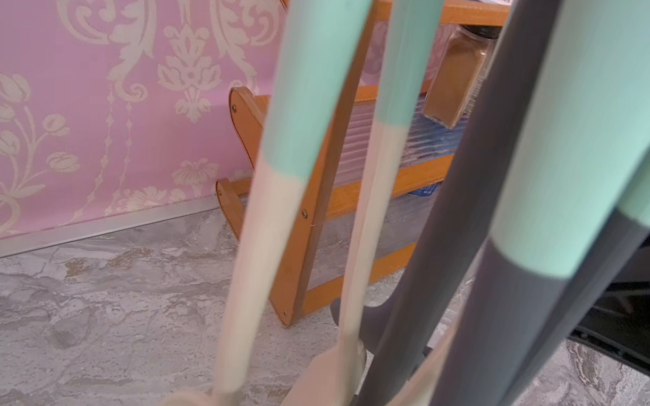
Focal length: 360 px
what depth is point column 194, row 13 at
(Unit: inches) Just the number.

13.5

From the camera, how far is point column 199, row 362, in inches? Just the number.

13.1

Camera distance of point column 123, row 293, in inches? Just the number.

14.4

How far off is point column 110, row 129 from whoever took this picture, in inches? Just the number.

14.9

Order point column 64, row 9 and point column 235, row 36 by distance to the camera: which is closest?

point column 64, row 9

Point column 79, row 155 is how far from the camera, in inches? Just the number.

15.1

